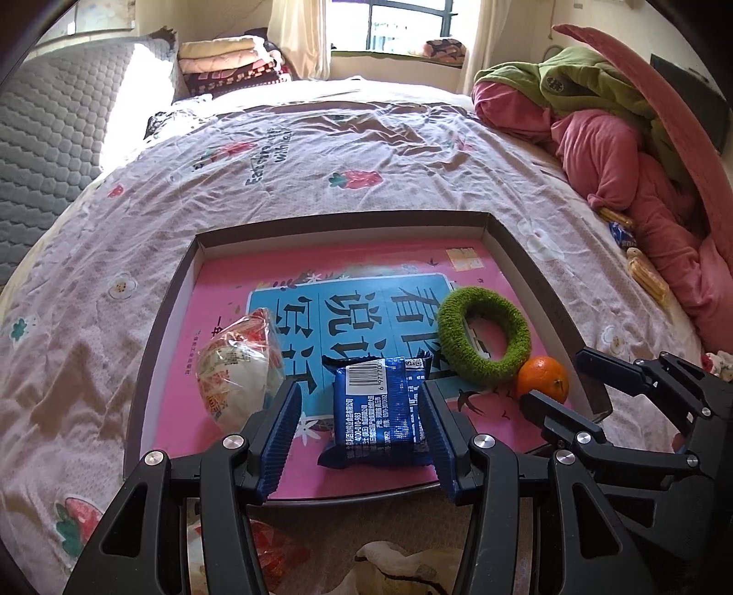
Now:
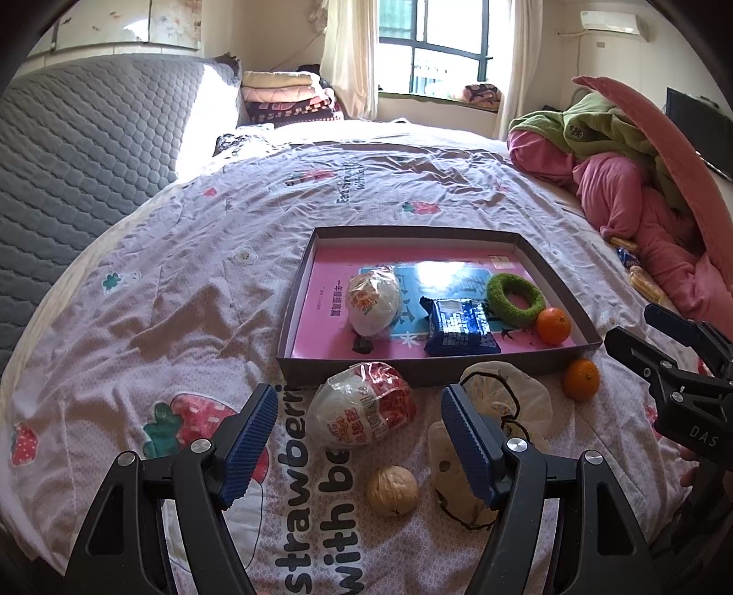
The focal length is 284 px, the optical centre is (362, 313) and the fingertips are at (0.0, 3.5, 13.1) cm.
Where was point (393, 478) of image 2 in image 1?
out of view
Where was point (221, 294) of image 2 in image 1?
[92, 353]
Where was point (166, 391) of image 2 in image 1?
[60, 489]
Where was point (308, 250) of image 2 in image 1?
[181, 273]
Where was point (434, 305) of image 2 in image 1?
[339, 377]
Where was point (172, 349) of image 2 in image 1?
[63, 426]
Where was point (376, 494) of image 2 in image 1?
out of view
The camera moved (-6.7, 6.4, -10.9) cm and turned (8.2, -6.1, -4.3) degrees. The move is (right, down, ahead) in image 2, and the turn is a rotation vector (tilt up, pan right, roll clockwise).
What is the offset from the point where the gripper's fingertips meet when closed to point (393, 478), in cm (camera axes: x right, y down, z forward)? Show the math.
Match in image 1: out of view, so can't triangulate
Depth ≈ 15.2 cm
Right of the camera ≈ 1.9 cm
Down from the camera ≈ 10.1 cm
Offset = (right, down, depth) - fingertips = (1.9, 10.1, 15.2) - (0.0, 3.5, 13.1) = (1.9, 6.6, 2.1) cm
If I closed now, would that point be between the fingertips? no
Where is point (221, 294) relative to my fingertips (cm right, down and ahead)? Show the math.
Match in image 1: (92, 353)
Lens distortion: too large to triangulate
Depth ≈ 29.1 cm
Right of the camera ≈ -15.8 cm
Down from the camera ≈ -2.2 cm
Offset = (right, down, depth) - fingertips = (-15.8, -2.2, 29.1) - (0.0, 3.5, 13.1) = (-15.8, -5.7, 16.0) cm
If I closed now, would that point be between the fingertips? no
